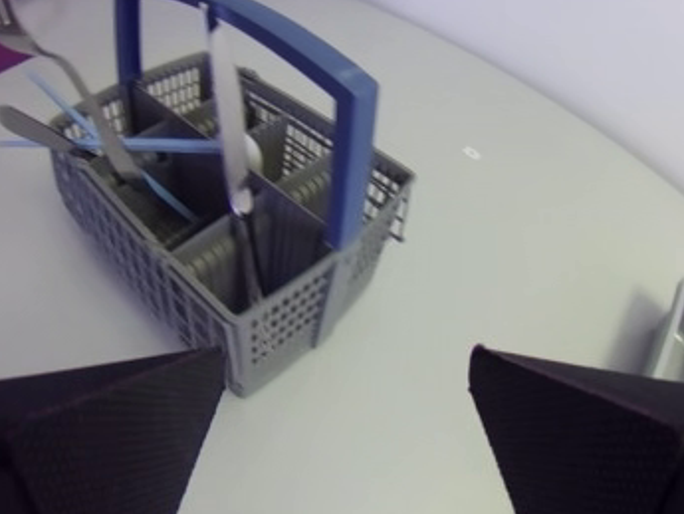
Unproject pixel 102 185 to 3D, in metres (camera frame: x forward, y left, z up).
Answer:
(0.232, 0.139, 0.040)

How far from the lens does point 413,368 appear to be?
1.065ft

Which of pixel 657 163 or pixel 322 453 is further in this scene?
pixel 657 163

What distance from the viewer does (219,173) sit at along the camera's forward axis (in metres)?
0.28

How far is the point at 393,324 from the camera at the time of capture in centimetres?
34.7

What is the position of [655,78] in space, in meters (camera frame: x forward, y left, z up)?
(0.512, -0.465, 0.262)

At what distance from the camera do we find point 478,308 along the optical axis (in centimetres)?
36.7

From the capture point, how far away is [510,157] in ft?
1.69

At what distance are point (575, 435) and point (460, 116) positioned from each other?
548 mm

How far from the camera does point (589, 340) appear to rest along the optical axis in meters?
0.36

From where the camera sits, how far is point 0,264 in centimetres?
31.6

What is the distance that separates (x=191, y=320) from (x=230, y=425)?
0.299 feet

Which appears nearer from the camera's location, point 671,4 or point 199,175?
point 199,175

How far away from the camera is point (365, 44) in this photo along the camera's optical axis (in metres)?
0.65

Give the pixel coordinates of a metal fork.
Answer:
[84, 88]

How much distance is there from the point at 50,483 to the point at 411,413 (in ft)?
0.94

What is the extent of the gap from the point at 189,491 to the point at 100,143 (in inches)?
8.99

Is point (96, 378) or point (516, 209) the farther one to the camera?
point (516, 209)
